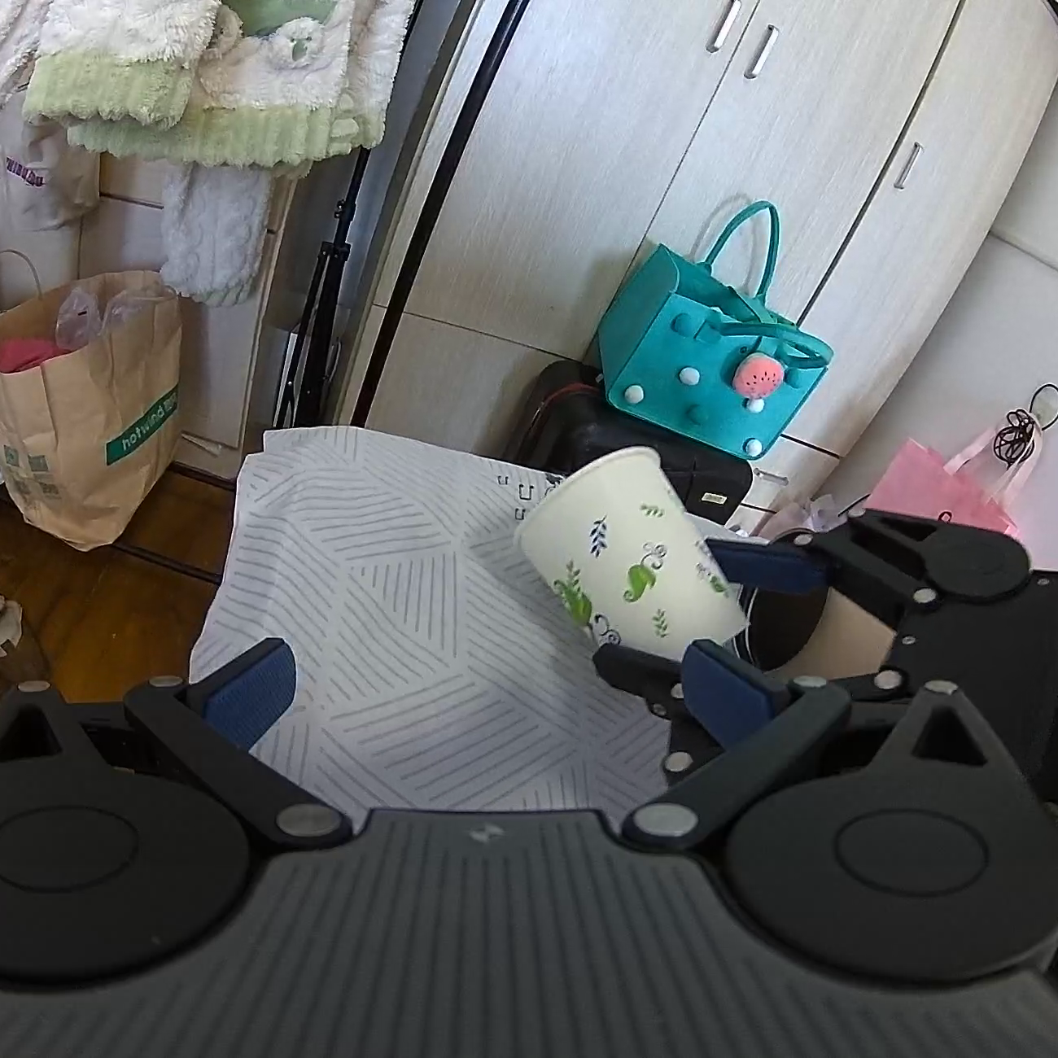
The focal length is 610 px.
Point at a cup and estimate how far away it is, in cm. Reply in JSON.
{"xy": [626, 561], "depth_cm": 22.0}
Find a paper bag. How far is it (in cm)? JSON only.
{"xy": [85, 407], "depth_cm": 66.0}
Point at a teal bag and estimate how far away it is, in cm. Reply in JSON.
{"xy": [712, 373], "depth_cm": 77.1}
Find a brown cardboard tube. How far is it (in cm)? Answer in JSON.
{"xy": [850, 631], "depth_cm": 23.4}
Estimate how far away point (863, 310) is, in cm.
94.1
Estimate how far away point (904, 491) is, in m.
0.935
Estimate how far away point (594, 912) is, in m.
0.046
